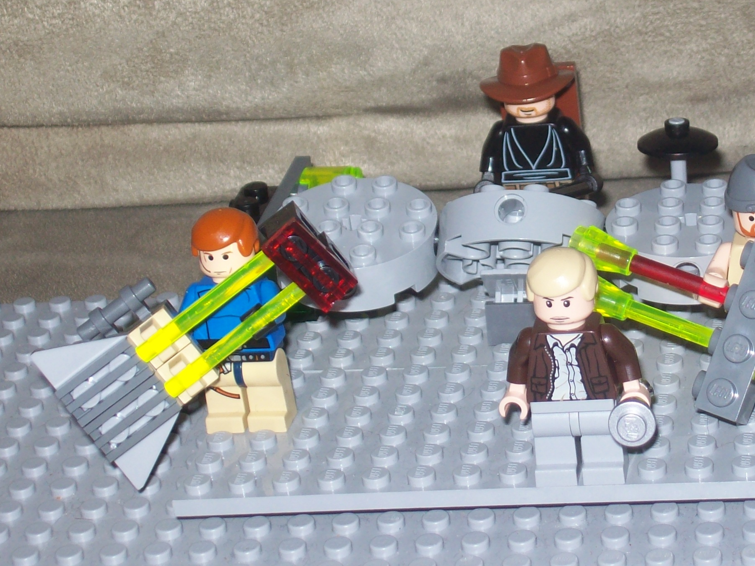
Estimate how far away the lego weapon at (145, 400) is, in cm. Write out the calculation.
Edges: (82, 430), (308, 218)
Real span ≈ 5.5 cm
Span in pixels = √((308 − 82)² + (430 − 218)²) = 310 px
Focal length ≈ 2410 px
Distance from the camera = focal length × real span / span in pixels = 2410 × 5.5 / 310 = 42.8 cm
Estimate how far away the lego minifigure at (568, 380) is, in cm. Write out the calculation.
Edges: (527, 274), (624, 480)
Real span ≈ 3.8 cm
Span in pixels = √((624 − 527)² + (480 − 274)²) = 228 px
Distance from the camera = focal length × real span / span in pixels = 2410 × 3.8 / 228 = 40.2 cm
